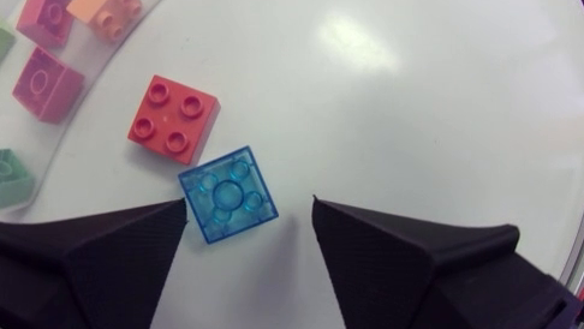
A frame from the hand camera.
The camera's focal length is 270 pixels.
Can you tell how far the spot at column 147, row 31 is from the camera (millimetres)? It's 120 mm away.
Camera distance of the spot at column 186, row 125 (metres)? About 0.106 m.
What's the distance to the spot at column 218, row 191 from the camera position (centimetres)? Somewhere near 10.7 cm.
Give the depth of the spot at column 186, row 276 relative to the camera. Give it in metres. 0.124 m, roughly.
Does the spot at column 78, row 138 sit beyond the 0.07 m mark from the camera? Yes.
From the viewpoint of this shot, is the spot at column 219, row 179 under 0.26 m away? Yes.
